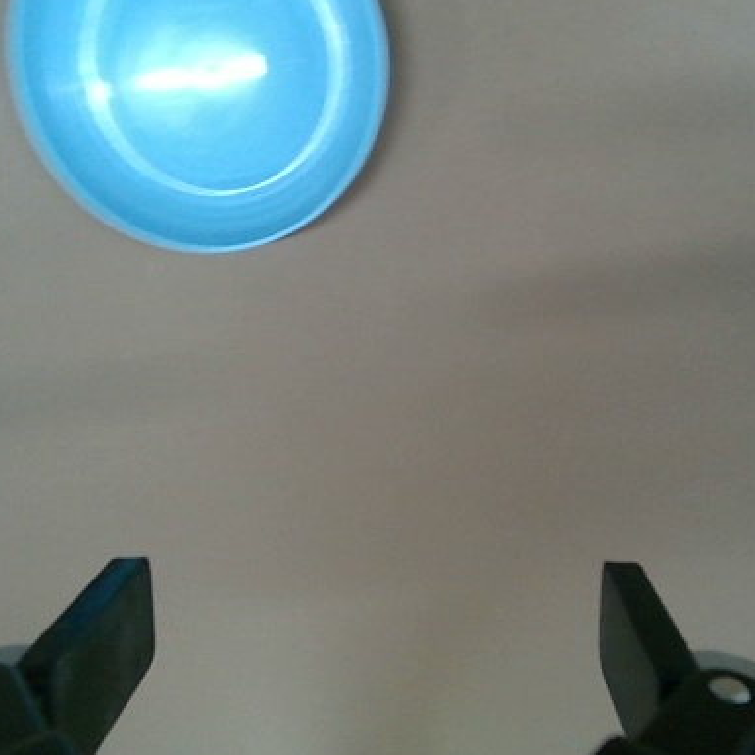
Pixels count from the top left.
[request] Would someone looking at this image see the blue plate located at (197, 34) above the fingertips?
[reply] Yes.
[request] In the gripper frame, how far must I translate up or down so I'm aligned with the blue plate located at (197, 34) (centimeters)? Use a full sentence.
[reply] The gripper's vertical error to the blue plate located at (197, 34), expressed in its own frame, is 19.4 cm up.
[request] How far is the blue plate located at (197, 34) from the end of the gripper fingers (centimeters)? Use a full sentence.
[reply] From the end effector fingertips to the blue plate located at (197, 34) it is 35.1 cm.
